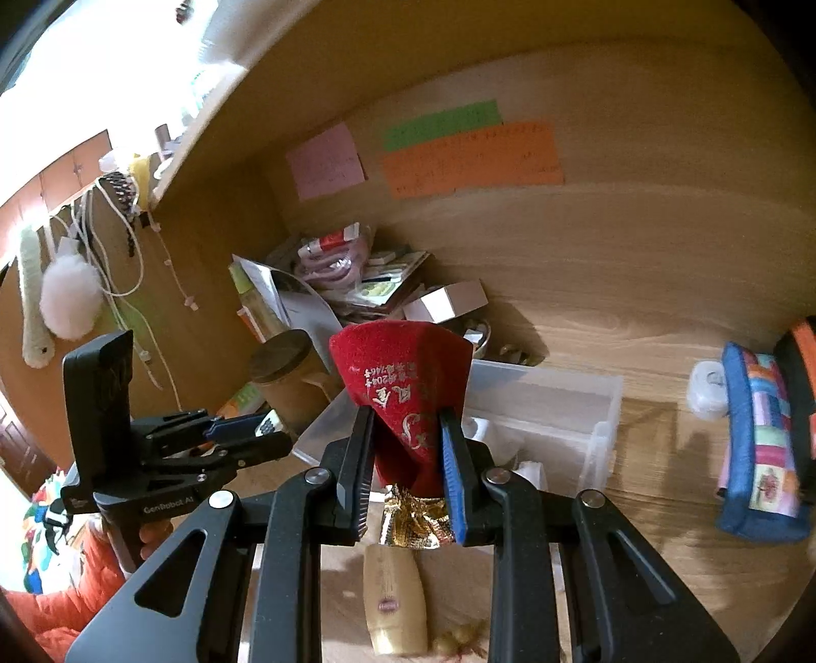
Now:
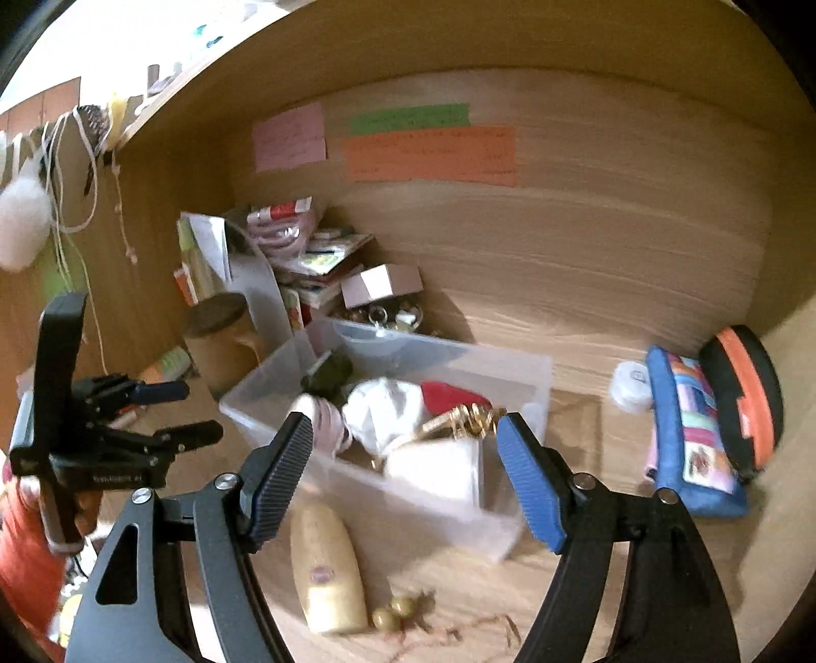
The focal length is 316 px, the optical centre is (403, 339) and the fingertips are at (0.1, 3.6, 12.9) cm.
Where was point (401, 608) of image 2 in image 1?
[460, 635]
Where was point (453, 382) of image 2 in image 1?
[523, 404]
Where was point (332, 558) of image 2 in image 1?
[399, 590]
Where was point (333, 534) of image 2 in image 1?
[403, 568]
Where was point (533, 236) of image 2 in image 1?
[590, 236]
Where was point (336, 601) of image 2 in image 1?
[401, 629]
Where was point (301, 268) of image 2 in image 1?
[359, 300]
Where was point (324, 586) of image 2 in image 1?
[390, 615]
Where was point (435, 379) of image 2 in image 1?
[505, 402]
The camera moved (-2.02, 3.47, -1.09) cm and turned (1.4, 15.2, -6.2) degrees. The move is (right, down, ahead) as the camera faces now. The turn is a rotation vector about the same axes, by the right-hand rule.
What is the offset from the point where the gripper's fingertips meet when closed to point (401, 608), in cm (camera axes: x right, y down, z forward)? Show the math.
Same point in image 1: (460, 635)
Lens distortion: too large to triangulate
Depth ≈ 15.8 cm
Right of the camera ≈ -0.1 cm
Down from the camera ≈ 18.5 cm
Offset = (right, down, depth) − fingertips = (-0.1, 18.5, 15.8) − (0.1, 3.6, 12.9) = (-0.2, 14.9, 2.9) cm
Would the fingertips close on that exact spot? no
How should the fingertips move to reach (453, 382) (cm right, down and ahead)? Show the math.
Same point in image 1: (523, 404)
Lens distortion: too large to triangulate
Depth ≈ 32.4 cm
Right of the camera ≈ 5.3 cm
Down from the camera ≈ 4.5 cm
Offset = (right, down, depth) − fingertips = (5.3, 4.5, 32.4) − (0.1, 3.6, 12.9) = (5.2, 0.9, 19.5) cm
Would the fingertips close on that exact spot? no
